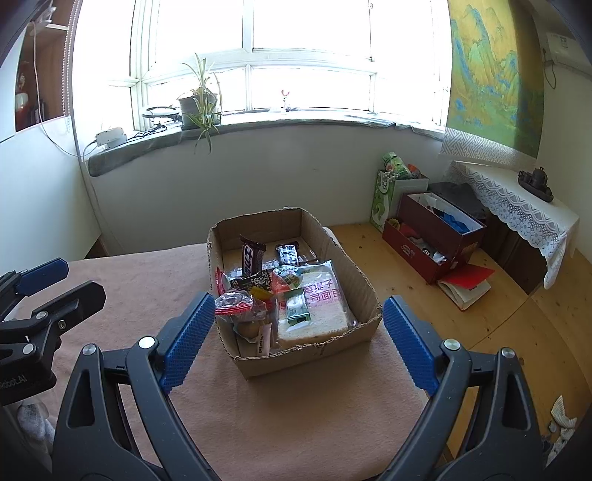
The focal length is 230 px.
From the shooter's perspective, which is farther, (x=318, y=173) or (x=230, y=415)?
(x=318, y=173)

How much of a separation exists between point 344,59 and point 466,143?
98.3 centimetres

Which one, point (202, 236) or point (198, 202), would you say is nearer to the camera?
point (198, 202)

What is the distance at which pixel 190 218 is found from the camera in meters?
0.781

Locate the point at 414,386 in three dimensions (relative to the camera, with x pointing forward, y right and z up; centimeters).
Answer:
(18.8, 13.1, -17.1)

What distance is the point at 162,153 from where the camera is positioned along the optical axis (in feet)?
2.082

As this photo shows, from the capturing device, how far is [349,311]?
245 millimetres

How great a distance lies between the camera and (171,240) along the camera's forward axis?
2.644ft

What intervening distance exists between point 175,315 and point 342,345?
0.232 m

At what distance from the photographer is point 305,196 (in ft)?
2.811

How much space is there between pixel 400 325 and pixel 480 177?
1.076 metres

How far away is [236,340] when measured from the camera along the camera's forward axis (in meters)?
0.246

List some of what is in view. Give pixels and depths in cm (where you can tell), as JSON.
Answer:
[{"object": "open dark red box", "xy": [437, 237], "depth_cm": 65.8}, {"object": "dark chocolate bar wrapper", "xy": [252, 259], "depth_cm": 30.8}, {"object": "black-and-white packet", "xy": [289, 254], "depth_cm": 35.8}, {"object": "small green packet", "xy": [296, 313], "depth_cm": 24.3}, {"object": "red-and-clear candy bag", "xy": [233, 305]}]

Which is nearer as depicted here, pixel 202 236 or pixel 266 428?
pixel 266 428

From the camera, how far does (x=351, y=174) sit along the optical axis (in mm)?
850

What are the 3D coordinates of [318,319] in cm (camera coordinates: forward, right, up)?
(24.1, 2.3, -9.6)

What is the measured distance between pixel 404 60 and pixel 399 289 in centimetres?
172.4

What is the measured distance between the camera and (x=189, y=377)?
0.204 m
